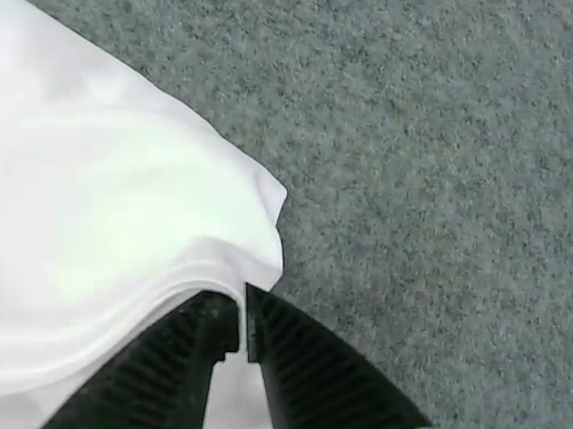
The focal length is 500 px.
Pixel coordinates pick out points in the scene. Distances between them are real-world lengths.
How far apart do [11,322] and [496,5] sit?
0.292 meters

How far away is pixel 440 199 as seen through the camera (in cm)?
25.0

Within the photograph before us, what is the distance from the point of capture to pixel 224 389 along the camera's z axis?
170 mm

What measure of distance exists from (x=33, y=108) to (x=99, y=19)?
5.5cm

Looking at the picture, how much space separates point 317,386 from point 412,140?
0.589 feet

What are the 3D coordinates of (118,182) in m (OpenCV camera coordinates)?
(-0.059, -0.011, 0.176)

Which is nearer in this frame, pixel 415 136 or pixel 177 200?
pixel 177 200

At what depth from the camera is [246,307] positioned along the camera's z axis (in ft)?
0.439

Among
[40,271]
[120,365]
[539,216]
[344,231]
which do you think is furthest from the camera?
[539,216]

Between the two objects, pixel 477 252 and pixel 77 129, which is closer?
pixel 77 129

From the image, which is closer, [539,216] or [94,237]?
[94,237]

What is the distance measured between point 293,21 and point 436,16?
0.086 m

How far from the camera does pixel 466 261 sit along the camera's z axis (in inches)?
9.70

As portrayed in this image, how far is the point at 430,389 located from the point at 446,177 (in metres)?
0.103

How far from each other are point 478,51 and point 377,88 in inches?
2.86

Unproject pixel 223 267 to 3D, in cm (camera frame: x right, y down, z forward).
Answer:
(-2.0, 1.7, 16.2)

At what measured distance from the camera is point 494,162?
0.269 meters

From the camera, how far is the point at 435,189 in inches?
9.87

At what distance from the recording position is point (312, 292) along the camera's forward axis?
21.1 centimetres

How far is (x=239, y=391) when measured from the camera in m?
0.172

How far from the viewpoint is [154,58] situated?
21.1cm

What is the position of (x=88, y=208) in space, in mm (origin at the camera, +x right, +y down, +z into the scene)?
(-67, -2, 171)

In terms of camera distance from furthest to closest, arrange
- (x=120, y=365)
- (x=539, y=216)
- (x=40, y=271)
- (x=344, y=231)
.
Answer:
(x=539, y=216)
(x=344, y=231)
(x=40, y=271)
(x=120, y=365)
